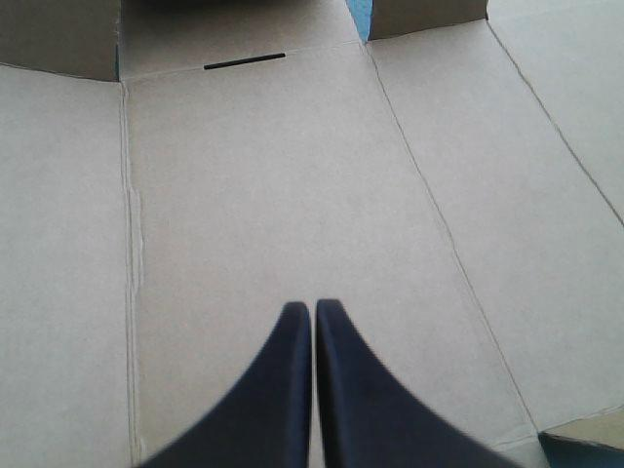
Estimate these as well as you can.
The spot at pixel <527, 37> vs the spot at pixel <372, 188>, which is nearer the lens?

the spot at pixel <372, 188>

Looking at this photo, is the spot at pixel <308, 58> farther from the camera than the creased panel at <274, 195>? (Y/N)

Y

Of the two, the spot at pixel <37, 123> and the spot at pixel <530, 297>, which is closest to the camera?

the spot at pixel <530, 297>

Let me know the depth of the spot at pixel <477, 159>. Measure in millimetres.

312 millimeters

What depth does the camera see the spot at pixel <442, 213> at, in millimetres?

293 millimeters

